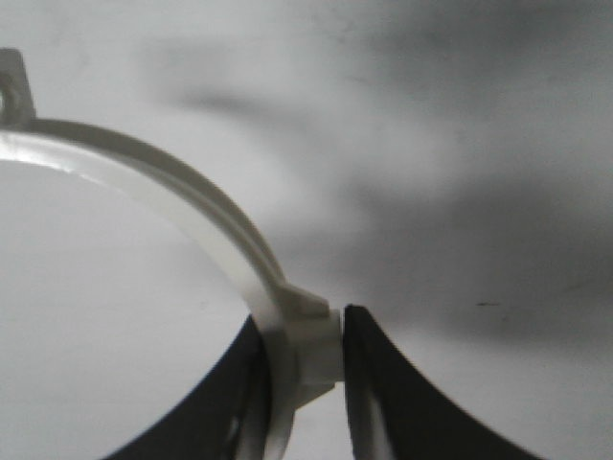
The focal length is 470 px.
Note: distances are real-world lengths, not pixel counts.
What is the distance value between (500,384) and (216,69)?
0.518 ft

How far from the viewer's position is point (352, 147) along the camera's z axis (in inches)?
6.34

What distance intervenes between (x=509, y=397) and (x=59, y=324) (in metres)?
0.182

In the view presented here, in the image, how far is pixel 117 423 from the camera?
208 mm

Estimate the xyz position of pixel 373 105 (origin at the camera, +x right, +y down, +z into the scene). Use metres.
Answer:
(0.023, -0.037, 0.156)

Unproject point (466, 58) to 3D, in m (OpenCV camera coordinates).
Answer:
(0.051, -0.050, 0.149)

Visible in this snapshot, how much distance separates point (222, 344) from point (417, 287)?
0.263 feet

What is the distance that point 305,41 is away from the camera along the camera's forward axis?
5.95 inches

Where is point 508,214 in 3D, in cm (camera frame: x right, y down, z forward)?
(7.1, -0.2, 16.4)

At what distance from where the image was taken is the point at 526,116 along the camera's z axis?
153 mm

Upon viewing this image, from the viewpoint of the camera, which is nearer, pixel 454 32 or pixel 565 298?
pixel 454 32

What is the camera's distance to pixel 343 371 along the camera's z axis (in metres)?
0.086

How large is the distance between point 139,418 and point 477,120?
181 millimetres

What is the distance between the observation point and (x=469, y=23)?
0.480 ft

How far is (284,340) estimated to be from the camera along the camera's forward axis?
0.323ft

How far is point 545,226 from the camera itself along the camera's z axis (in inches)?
6.47

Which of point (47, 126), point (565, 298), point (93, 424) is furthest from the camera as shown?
point (93, 424)

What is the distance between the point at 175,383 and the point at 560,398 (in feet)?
0.505

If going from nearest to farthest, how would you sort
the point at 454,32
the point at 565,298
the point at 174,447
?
the point at 174,447 → the point at 454,32 → the point at 565,298

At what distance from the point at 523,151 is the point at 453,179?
0.077ft

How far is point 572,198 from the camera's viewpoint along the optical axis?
0.527 feet

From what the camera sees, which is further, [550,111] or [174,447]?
[550,111]
